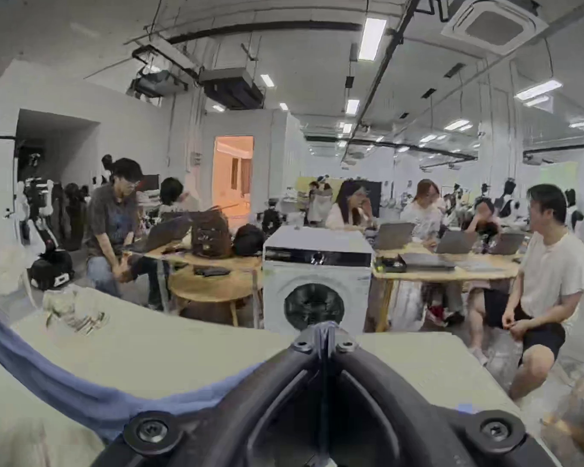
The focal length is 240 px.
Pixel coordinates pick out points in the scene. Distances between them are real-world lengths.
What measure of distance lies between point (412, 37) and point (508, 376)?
6.64 meters

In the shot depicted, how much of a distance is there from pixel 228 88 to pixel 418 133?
630.6 centimetres

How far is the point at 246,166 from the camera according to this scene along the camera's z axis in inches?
240.35

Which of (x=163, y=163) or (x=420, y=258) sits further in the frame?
(x=163, y=163)

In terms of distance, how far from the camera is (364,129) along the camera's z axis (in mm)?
7366

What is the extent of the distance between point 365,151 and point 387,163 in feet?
2.81

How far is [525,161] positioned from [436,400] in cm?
702.1

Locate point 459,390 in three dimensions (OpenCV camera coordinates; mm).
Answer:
(511, 510, 540)

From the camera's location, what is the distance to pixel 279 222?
8.424 ft

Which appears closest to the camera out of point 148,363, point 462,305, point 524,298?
point 148,363

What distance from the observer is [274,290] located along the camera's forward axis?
4.334 feet

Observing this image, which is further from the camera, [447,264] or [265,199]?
[265,199]

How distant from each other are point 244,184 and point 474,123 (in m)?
6.63

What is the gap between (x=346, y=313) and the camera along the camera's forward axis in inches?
51.15

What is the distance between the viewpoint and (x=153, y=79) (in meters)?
4.10

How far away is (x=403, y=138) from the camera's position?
7.33m

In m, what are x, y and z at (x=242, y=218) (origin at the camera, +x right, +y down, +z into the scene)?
(-1.308, -0.392, 6.319)

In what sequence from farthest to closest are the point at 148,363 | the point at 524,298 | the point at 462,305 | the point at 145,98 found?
the point at 145,98 → the point at 462,305 → the point at 524,298 → the point at 148,363

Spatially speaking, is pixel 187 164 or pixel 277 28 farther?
pixel 187 164

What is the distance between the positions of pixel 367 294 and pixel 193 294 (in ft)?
3.63

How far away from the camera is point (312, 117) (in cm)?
735.0

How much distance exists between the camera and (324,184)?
6100 mm

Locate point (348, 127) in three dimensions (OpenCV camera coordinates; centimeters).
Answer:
(181.6, -350.6, 741.9)
